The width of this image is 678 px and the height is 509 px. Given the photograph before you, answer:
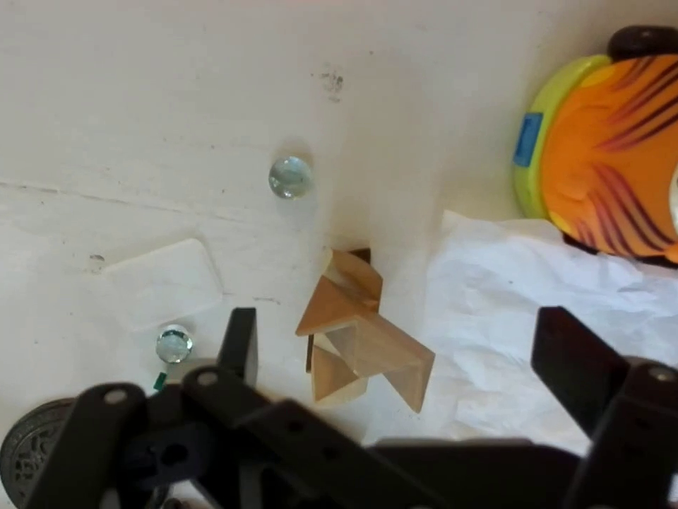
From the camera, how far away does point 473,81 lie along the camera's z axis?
236 millimetres

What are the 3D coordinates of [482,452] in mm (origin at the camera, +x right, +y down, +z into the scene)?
(26, 36, 96)

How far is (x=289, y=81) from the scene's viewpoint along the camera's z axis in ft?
0.745

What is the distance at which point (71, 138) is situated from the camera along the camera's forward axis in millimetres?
225

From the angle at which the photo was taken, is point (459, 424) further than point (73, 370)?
Yes

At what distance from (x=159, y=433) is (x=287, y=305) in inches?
6.16

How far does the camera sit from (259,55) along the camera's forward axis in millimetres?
222

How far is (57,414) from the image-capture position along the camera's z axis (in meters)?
0.265

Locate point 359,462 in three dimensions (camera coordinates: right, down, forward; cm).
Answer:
(0.3, 3.3, 8.3)

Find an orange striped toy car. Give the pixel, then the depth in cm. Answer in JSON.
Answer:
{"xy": [630, 163], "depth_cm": 20.1}

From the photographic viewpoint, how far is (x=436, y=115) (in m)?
0.239

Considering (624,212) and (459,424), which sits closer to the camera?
(624,212)

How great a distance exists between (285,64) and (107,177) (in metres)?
0.096

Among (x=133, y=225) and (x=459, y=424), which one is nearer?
(x=133, y=225)

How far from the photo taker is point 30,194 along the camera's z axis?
0.231 meters

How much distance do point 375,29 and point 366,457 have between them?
19.0 cm

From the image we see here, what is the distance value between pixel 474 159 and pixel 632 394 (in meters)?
0.156

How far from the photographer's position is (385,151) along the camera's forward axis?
24.2 cm
